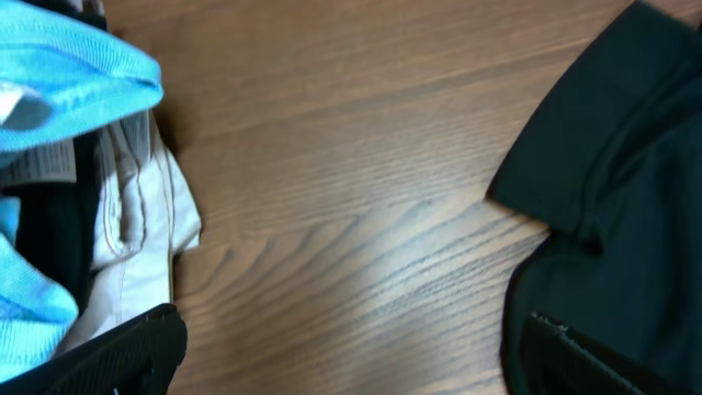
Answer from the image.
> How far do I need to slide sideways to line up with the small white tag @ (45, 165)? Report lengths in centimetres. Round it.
16 centimetres left, roughly.
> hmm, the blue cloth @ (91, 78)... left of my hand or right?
From what I can see, left.
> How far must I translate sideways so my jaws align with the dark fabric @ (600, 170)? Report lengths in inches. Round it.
It's 7 inches right.
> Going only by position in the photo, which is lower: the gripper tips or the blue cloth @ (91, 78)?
In the photo, the gripper tips appear lower than the blue cloth @ (91, 78).
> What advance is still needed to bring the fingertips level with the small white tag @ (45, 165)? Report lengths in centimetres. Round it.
About 10 centimetres.
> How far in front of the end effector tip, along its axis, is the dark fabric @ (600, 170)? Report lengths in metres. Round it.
0.17 metres forward.
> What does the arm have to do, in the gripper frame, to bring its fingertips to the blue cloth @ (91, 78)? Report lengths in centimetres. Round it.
It's 14 centimetres left, 5 centimetres up and 12 centimetres forward in the gripper's frame.
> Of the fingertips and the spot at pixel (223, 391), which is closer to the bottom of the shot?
The spot at pixel (223, 391) is nearer the bottom of the shot than the fingertips.
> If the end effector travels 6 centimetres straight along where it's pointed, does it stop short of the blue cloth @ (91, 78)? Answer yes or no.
yes
